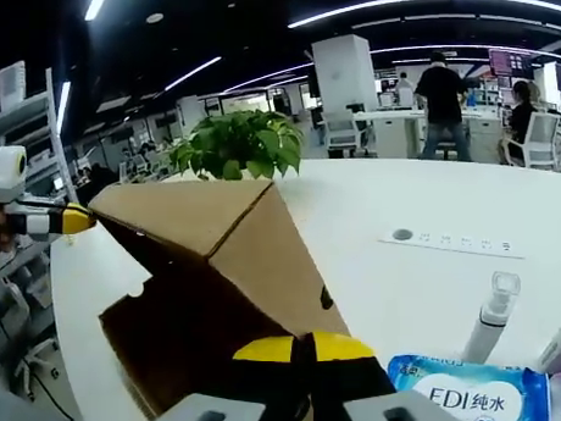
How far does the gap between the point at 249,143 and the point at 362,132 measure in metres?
2.83

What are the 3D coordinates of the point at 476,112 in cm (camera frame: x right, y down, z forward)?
(224.4, -118.3, 219.5)

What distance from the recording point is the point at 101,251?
0.73 m

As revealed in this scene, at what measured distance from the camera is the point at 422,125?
9.676 ft

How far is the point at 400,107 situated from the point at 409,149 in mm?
2287

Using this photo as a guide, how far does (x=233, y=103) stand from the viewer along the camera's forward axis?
20.086 feet

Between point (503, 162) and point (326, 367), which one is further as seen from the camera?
point (503, 162)

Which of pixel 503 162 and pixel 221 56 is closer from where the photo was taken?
pixel 503 162

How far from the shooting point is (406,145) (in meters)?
2.75

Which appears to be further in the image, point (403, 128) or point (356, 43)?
point (356, 43)

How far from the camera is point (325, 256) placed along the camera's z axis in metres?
0.45

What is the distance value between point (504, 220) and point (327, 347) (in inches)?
21.61

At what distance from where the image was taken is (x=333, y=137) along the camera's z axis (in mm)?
3330

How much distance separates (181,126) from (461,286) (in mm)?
7090

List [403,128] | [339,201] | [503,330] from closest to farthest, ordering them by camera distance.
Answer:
[503,330] → [339,201] → [403,128]

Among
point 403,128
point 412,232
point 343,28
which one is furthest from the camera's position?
point 343,28

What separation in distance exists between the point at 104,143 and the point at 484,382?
23.256ft

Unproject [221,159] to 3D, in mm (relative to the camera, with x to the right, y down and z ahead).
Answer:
(-152, -131, 638)

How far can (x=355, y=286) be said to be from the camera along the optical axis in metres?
0.36

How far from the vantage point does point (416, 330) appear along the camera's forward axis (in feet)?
0.84

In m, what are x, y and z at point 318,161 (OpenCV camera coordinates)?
(0.170, -0.221, 1.133)

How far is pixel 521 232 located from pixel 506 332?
274mm

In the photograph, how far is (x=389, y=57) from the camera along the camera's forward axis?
5298 mm
